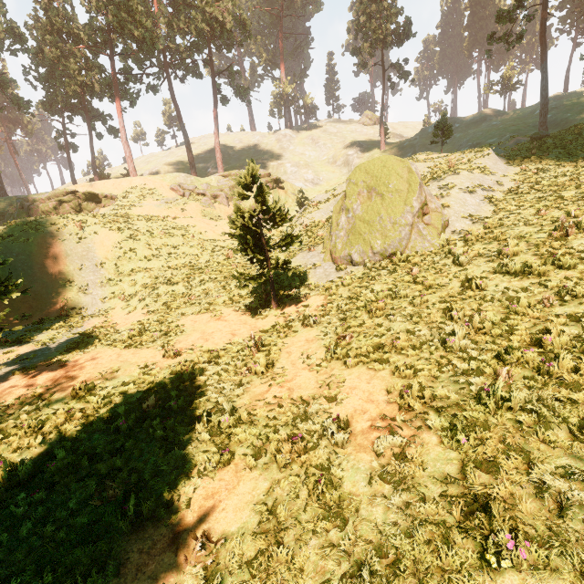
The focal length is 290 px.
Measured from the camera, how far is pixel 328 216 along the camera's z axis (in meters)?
22.0

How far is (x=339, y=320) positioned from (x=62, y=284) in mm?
18294

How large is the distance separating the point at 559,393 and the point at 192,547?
616cm

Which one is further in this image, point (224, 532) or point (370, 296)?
point (370, 296)

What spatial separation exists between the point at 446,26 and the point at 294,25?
39295mm

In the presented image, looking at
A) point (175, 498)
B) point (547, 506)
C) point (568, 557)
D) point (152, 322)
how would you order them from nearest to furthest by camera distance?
point (568, 557) → point (547, 506) → point (175, 498) → point (152, 322)

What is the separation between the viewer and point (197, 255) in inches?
789

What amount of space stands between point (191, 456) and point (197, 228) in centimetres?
1931

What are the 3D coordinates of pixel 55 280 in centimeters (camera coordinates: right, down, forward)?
(-1517, -73, 1870)

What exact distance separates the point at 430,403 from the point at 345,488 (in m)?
2.29

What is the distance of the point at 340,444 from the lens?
5066 millimetres

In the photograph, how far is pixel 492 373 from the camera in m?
5.79

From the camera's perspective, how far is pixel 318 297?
502 inches

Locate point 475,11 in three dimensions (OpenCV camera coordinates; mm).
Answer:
(40969, -62521, 65062)

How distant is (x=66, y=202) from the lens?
94.5ft

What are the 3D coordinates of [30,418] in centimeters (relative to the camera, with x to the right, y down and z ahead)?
(-665, 322, 743)

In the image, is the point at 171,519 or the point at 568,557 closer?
the point at 568,557

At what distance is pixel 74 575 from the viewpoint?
4059 mm

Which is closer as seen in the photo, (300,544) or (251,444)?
(300,544)

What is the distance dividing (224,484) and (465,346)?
583 centimetres

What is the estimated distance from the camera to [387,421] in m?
5.39

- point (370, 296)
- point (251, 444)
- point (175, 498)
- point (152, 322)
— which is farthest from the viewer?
point (152, 322)

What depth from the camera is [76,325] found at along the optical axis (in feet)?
50.3
